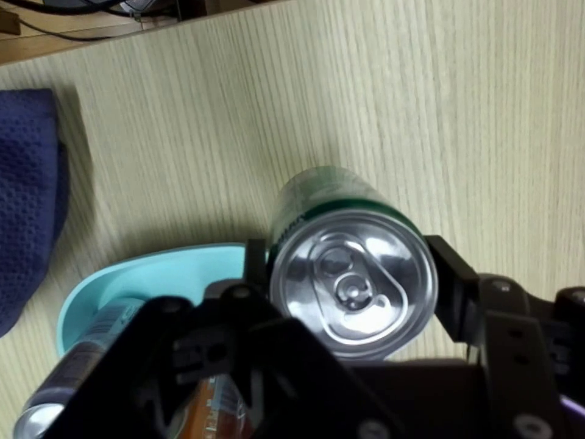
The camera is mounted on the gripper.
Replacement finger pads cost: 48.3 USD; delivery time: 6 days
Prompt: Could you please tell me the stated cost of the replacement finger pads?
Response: 48.3 USD

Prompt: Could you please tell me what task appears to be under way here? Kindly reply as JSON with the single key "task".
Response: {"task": "gripping a drink can"}

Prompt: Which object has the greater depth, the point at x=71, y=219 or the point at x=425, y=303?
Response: point at x=71, y=219

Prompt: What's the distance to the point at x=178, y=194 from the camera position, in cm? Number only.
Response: 30.2

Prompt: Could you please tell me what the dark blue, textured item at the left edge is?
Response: A folded cloth

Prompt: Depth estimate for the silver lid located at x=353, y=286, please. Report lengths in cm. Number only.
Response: 14.9

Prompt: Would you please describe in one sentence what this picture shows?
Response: A black gripper holds a drink can above a light wood-grain surface, with a light-blue container holding more cans and a dark blue cloth nearby.

